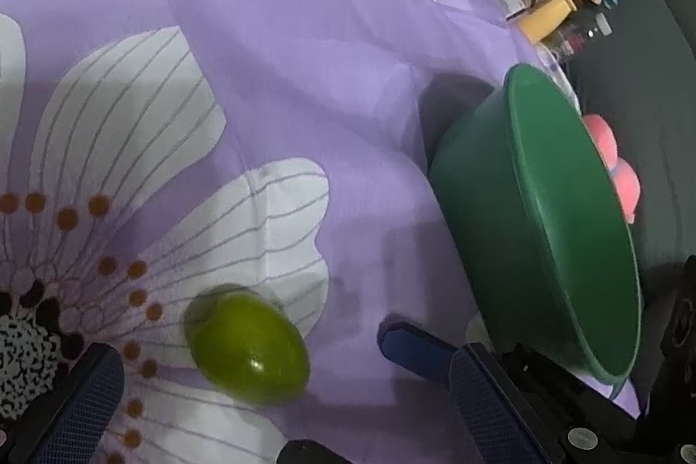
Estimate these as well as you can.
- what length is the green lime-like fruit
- 48 millimetres
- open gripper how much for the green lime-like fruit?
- 32 millimetres
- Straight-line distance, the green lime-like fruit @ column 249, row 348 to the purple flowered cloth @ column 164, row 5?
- 143 millimetres
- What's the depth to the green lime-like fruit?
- 129 millimetres
